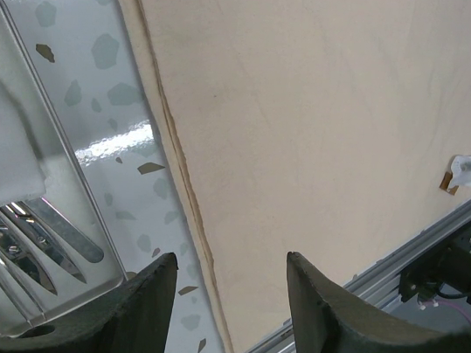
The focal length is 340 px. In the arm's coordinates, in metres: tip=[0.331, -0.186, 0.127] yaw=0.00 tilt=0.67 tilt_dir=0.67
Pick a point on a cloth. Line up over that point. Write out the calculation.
Cloth: at (3, 174)
Spot straight below the gripper: (150, 172)
Gap right in the picture: about -0.080 m
Gap up in the picture: about 0.021 m
Picture right, in the arm's axes = (cos(yaw), sin(yaw)) = (cos(0.00), sin(0.00)) = (1.000, 0.000)
Picture up, in the arm's axes = (-sin(yaw), cos(yaw)) = (0.000, 1.000)
Move = gap right * picture right + gap up * picture up = -0.080 * (1.000, 0.000) + 0.021 * (0.000, 1.000) = (-0.080, 0.021) m
New position = tip + move = (0.331, -0.186) + (-0.080, 0.021) = (0.251, -0.165) m
Length of the move = sqrt((-0.080)^2 + 0.021^2) = 0.083 m
Lined up already (within 0.02 m)? 0.083 >= 0.02, so no
